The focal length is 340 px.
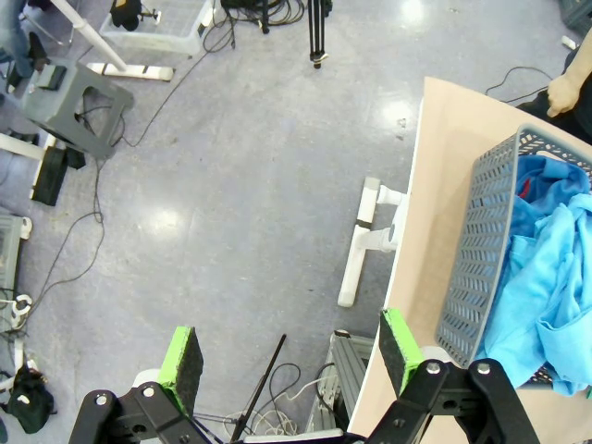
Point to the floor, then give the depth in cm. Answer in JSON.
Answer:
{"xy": [231, 186], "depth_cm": 132.5}

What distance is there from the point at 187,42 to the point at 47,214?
42.16 inches

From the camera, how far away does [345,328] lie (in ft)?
4.25

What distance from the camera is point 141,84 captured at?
4.460 feet

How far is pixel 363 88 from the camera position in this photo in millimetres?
1331

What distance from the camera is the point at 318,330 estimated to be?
1.30 m

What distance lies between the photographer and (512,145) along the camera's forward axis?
32.1cm

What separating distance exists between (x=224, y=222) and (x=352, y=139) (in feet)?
2.04

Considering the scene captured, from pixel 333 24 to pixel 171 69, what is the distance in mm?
769

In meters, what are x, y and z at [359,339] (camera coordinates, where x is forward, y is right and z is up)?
(1.184, 0.237, -0.426)

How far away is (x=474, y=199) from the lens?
408mm

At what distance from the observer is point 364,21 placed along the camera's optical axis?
4.414 ft

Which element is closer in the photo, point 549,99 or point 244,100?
point 549,99

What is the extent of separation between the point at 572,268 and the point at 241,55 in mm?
1449

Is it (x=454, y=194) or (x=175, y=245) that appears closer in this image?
(x=454, y=194)

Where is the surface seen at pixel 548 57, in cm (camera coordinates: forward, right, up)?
(133.5, 144.1, 95.8)

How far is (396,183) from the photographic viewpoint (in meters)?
1.31
